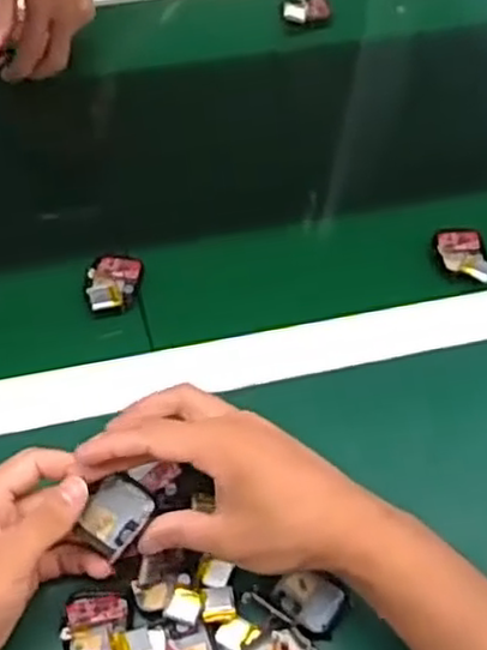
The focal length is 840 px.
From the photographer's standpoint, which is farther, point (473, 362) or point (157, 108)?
point (157, 108)

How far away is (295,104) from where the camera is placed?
1.313 meters

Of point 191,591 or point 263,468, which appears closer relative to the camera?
point 263,468

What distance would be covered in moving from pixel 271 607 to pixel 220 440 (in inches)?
4.53

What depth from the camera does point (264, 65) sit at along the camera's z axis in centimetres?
130.5

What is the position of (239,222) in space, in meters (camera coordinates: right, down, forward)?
(-0.008, -0.168, 1.419)

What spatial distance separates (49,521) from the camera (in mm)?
411

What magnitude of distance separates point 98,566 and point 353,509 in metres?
0.144

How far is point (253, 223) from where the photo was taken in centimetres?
141.3

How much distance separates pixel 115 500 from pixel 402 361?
21.2 cm

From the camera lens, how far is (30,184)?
3.565 feet

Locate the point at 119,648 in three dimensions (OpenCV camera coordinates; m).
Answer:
(-0.066, 0.172, 0.427)

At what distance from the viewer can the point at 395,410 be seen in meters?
0.538

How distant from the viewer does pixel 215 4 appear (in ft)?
2.648

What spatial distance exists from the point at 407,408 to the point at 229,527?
17.6 centimetres

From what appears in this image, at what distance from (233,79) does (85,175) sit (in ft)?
1.132

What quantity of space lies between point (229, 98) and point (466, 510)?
0.961m

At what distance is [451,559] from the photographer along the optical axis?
407 millimetres

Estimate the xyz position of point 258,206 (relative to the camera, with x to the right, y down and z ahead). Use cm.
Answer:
(2.3, -19.0, 139.8)

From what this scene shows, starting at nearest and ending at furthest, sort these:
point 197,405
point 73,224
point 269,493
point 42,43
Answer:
point 269,493 < point 197,405 < point 42,43 < point 73,224

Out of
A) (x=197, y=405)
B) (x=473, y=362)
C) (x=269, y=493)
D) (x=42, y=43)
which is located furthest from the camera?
(x=42, y=43)

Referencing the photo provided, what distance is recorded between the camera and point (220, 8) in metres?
0.807

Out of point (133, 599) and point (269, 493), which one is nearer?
point (269, 493)
